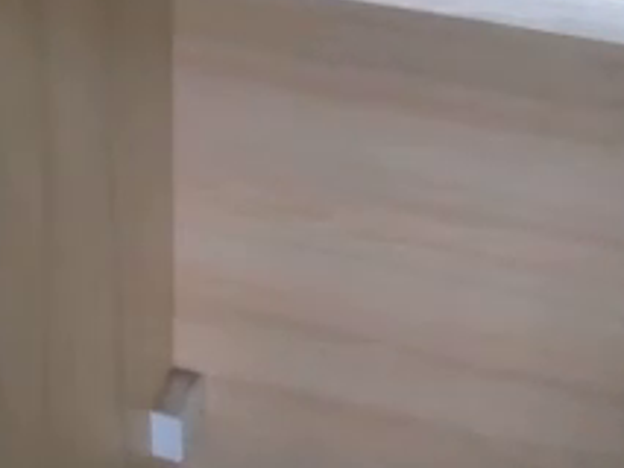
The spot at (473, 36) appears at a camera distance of 81 cm.
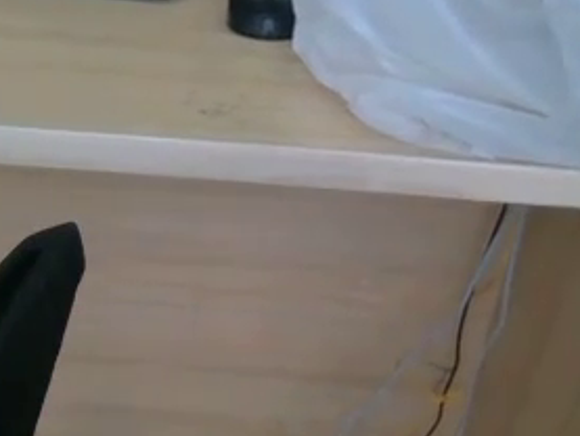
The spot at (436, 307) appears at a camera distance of 86 cm.
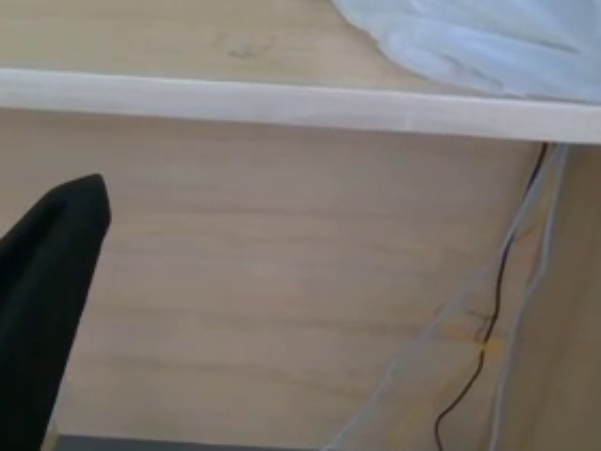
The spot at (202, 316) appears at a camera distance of 97 cm.
